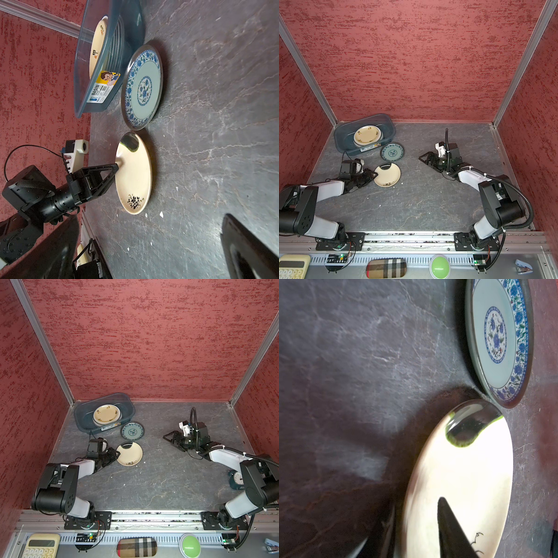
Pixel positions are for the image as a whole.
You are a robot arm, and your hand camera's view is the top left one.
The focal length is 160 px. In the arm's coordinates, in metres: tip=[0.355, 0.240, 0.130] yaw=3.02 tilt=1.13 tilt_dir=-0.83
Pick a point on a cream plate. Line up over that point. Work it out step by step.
Cream plate: at (134, 180)
Going straight down, the gripper lands at: (244, 200)
Gap right in the image ≈ -0.217 m
Gap up in the image ≈ 0.002 m
Image right, in the arm's axes = (cos(yaw), sin(yaw)) = (cos(3.02), sin(3.02)) = (-0.993, 0.121)
Image up, in the arm's axes = (-sin(yaw), cos(yaw)) = (-0.121, -0.993)
Move = gap right × image right + gap up × image up = -0.217 × (-0.993, 0.121) + 0.002 × (-0.121, -0.993) = (0.215, -0.028) m
Goal = tip + move = (0.355, 0.240) + (0.215, -0.028) = (0.570, 0.212) m
Length of the move = √(0.215² + (-0.028)²) = 0.217 m
Already lined up (within 0.02 m)? 0.217 ≥ 0.02, so no
